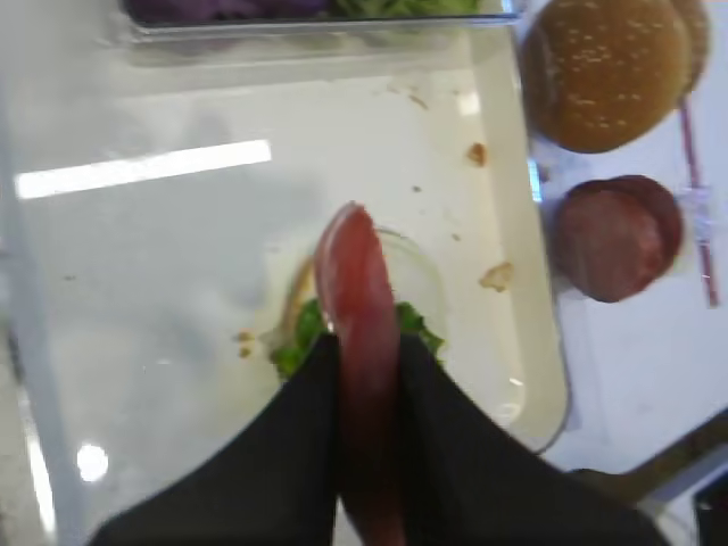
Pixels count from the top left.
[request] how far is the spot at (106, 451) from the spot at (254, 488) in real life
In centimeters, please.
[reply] They're about 19.1cm apart.
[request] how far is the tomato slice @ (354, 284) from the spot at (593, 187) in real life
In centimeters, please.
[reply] They're about 24.4cm apart.
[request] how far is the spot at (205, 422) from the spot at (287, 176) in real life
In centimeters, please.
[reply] They're about 11.6cm apart.
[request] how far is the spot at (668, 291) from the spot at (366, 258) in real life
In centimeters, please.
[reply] They're about 36.6cm apart.
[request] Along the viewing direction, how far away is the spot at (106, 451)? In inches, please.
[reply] Its depth is about 8.8in.
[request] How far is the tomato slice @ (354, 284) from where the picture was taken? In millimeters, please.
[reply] 108mm.
